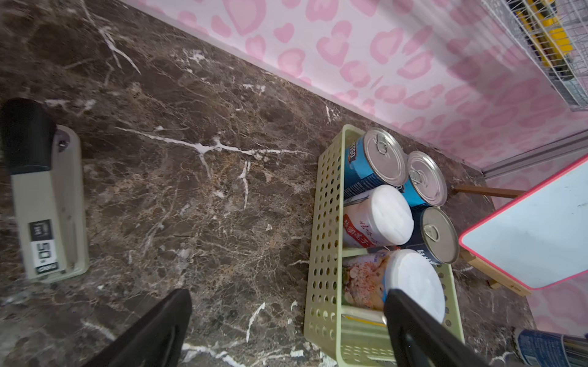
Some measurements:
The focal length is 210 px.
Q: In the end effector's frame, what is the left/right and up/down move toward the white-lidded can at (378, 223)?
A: Right: 0.10 m, down: 0.05 m
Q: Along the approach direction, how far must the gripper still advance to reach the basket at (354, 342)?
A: 0.10 m
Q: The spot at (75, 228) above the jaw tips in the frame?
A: Yes
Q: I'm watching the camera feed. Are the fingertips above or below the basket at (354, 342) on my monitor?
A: Above
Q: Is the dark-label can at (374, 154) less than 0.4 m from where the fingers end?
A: Yes
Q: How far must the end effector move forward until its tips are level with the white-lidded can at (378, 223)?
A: 0.12 m
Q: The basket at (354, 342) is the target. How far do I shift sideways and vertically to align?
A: Right: 0.10 m, down: 0.23 m
